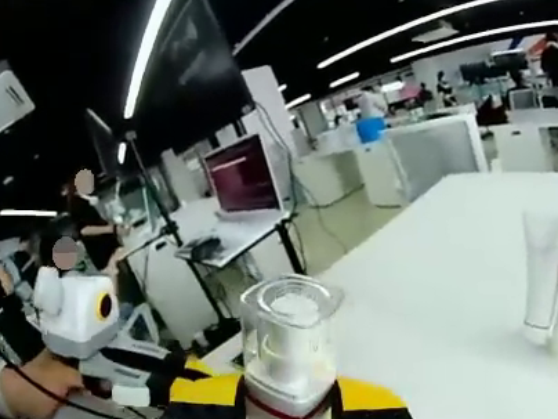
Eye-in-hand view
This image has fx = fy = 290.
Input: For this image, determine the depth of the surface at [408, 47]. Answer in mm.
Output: Approximately 4826 mm.
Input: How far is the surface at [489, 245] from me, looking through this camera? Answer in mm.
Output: Approximately 505 mm.
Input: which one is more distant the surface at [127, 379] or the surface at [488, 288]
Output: The surface at [488, 288].
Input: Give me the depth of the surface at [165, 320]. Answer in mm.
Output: Approximately 1725 mm.
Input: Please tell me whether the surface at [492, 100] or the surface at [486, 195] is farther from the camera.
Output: The surface at [492, 100].
